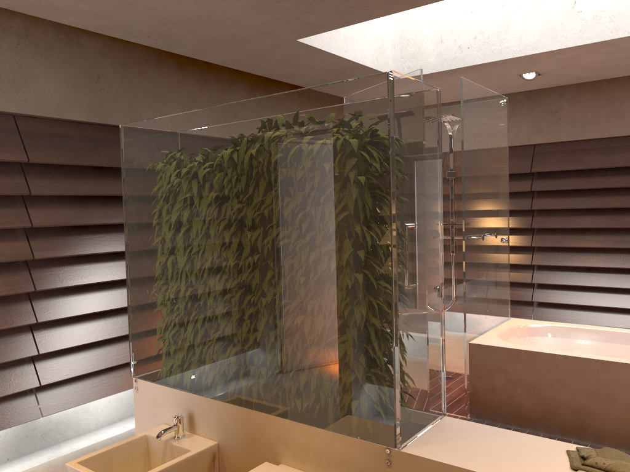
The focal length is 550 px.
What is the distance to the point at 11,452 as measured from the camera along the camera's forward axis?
3276 millimetres

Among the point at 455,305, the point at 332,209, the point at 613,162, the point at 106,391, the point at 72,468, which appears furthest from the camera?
the point at 613,162

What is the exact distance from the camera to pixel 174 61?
4093mm

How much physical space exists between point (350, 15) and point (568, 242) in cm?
348

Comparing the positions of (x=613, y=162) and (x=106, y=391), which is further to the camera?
(x=613, y=162)

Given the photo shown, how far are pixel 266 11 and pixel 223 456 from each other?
231cm

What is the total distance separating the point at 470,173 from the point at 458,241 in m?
1.01

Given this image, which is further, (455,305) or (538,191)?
(538,191)

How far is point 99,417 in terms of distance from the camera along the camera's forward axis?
3.73 meters

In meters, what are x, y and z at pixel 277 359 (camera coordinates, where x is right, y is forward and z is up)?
(-0.14, 2.04, -0.46)

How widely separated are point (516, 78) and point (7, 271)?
4264mm

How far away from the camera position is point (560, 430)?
322 centimetres

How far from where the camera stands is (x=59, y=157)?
10.9 feet

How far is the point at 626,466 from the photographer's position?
1.50 meters

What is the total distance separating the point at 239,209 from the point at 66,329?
1.94 metres

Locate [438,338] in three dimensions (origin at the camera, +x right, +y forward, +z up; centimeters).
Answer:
(44, 196, -37)

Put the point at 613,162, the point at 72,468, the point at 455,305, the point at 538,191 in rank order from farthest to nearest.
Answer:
the point at 538,191 > the point at 613,162 > the point at 455,305 > the point at 72,468

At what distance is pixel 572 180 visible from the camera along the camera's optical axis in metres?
5.35

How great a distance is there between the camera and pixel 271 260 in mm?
2029

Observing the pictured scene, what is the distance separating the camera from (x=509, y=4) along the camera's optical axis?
4.14 metres

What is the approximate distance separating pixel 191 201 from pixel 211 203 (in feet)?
0.40

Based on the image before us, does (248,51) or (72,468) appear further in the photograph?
(248,51)

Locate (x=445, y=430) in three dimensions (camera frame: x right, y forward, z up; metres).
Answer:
(0.45, 1.89, -0.68)
